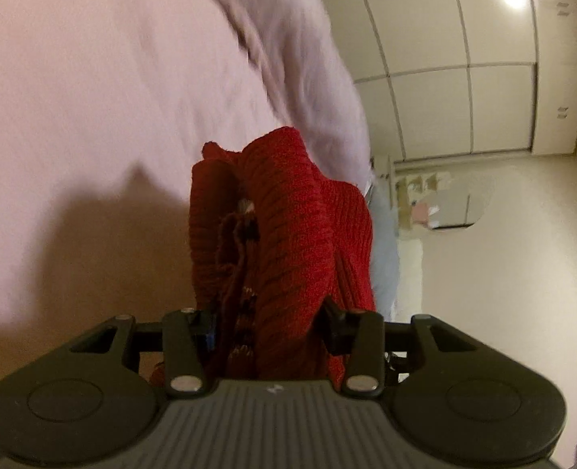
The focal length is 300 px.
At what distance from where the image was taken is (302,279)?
0.369 ft

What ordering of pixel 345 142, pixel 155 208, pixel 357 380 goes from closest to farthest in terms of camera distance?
pixel 357 380 < pixel 155 208 < pixel 345 142

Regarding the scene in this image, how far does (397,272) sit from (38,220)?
1121 millimetres

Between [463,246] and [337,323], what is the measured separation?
7.087 feet

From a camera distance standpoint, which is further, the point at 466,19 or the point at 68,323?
the point at 466,19

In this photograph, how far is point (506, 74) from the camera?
1.552 metres

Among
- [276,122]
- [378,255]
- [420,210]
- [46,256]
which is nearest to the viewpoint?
[46,256]

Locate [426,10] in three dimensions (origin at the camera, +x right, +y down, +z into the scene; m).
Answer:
(0.930, -1.456, 1.398)

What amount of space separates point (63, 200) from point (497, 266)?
222.7 cm

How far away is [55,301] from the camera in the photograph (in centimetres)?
14.7

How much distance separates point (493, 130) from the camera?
1.945 m

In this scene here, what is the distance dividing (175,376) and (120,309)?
0.169 meters

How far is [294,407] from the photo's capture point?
5.5 cm

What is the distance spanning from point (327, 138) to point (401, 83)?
1763mm

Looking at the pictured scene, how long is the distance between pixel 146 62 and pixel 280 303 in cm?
25.7

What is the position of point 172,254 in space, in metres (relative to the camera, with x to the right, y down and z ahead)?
(-0.104, 0.019, 0.257)

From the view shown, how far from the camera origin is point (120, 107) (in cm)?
20.6

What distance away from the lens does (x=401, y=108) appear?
206.8cm

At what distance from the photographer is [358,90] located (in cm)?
203.5

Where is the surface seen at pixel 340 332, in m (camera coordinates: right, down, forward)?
(0.018, 0.034, 0.099)

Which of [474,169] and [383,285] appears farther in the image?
[474,169]

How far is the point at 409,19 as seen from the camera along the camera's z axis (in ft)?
4.877

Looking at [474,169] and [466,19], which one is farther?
[474,169]
